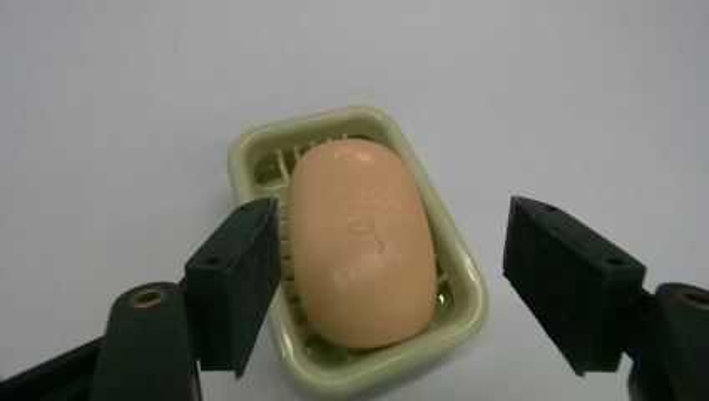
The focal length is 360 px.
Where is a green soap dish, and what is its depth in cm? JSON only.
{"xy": [331, 371], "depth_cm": 12.6}
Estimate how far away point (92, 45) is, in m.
0.232
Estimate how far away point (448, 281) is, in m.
0.150
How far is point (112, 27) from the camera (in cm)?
24.1
